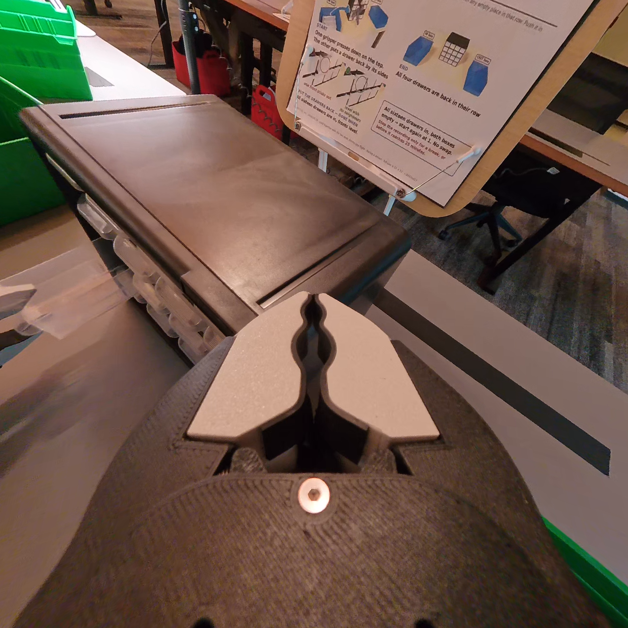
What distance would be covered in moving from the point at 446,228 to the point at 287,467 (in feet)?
6.62

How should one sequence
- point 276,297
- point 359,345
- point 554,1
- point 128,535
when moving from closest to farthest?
point 128,535 → point 359,345 → point 276,297 → point 554,1

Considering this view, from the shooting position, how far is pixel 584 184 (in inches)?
45.46

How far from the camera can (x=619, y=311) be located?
1873 mm

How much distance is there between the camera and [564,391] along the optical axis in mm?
437

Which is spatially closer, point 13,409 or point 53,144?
point 53,144

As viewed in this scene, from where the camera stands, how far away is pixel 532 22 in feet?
0.80

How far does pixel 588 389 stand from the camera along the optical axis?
0.45m

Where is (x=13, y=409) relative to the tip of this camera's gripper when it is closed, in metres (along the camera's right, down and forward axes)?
(-0.299, 0.103, 0.118)

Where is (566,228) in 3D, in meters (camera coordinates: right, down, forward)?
(2.351, -0.792, 2.448)

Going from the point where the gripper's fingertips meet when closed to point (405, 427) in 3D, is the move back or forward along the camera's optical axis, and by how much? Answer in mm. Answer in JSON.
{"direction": "back", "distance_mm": 78}

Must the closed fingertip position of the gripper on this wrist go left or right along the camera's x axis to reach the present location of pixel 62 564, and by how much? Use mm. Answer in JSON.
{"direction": "left", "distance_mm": 42}

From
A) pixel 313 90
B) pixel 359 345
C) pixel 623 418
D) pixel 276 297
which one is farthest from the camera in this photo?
pixel 623 418

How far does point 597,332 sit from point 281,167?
93.40 inches

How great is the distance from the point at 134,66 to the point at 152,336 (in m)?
0.86

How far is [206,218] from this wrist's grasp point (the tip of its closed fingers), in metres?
0.09

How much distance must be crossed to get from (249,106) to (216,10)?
22.61 inches

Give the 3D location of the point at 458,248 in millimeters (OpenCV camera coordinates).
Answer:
(1038, -473, 1899)

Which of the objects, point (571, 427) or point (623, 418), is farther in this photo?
point (623, 418)

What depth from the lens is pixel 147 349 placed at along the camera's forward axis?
1.063ft

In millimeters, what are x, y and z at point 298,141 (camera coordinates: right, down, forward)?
(-134, -1456, 2227)

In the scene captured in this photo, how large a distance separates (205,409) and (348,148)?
41.4 cm

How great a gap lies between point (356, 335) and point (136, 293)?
0.27 meters

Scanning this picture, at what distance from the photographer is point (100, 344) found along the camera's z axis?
314 millimetres

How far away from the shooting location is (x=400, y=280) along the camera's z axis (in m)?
0.50

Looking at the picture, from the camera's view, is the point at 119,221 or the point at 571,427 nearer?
the point at 119,221

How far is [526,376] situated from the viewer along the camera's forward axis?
1.428 feet
